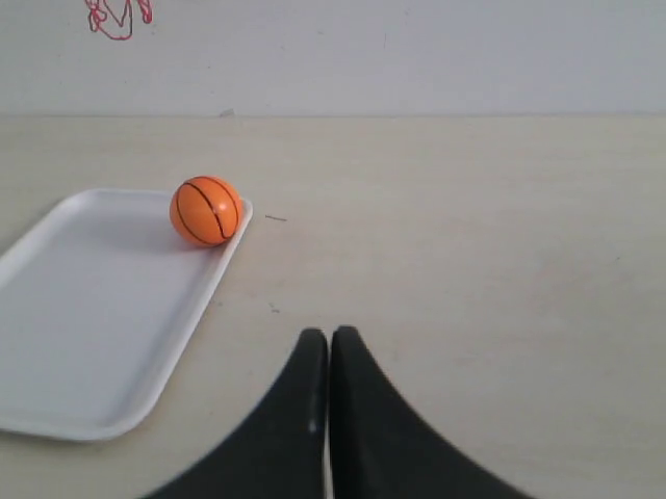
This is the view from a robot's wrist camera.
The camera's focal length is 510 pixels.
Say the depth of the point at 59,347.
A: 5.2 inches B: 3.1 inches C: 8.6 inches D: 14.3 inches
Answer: D
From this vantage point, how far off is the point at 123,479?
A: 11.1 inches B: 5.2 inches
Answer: A
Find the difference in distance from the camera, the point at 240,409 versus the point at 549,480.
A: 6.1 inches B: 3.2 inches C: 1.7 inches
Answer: C
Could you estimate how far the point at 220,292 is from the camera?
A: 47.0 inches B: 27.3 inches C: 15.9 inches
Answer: C
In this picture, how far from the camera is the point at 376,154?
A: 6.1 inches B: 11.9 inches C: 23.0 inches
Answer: C
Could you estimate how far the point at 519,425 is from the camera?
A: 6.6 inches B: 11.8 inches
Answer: B
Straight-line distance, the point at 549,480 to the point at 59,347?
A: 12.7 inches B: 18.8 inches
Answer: A
